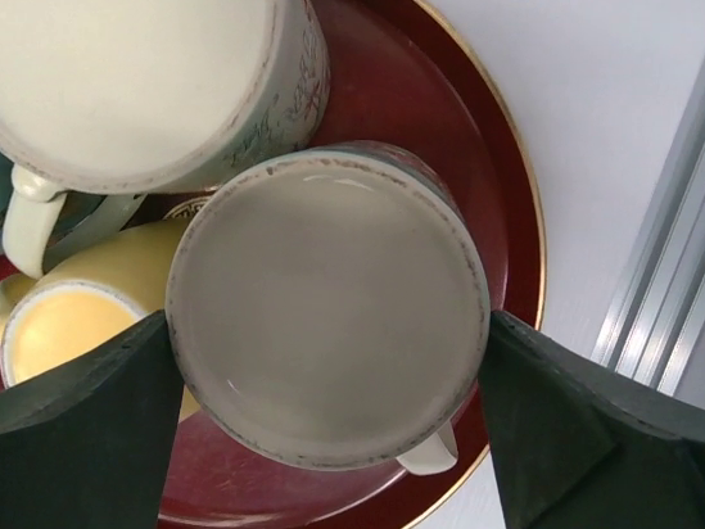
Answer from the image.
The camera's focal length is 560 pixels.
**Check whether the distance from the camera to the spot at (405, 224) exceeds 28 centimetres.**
nope

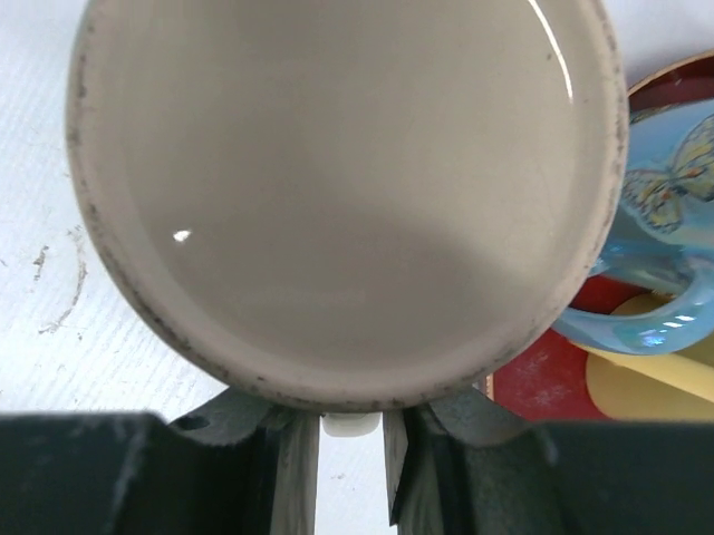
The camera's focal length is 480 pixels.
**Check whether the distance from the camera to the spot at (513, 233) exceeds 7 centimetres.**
yep

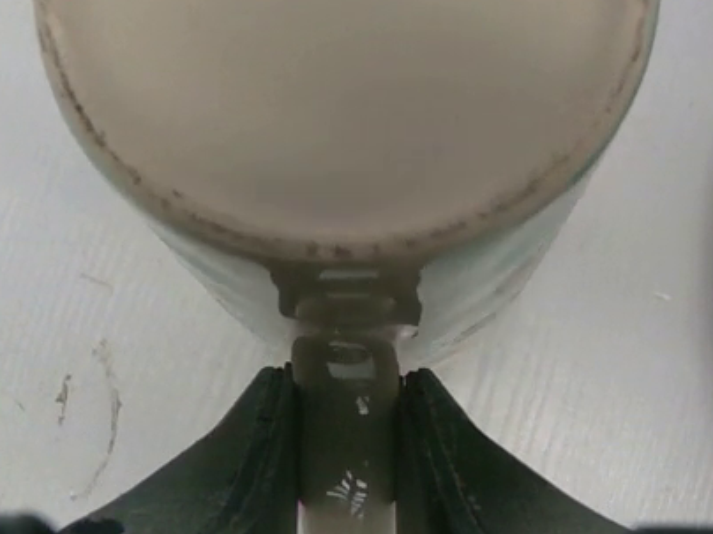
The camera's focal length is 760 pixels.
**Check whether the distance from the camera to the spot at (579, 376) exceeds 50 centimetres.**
nope

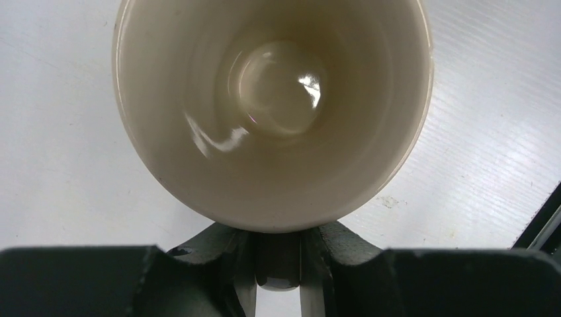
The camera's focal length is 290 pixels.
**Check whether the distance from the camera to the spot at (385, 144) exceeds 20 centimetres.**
nope

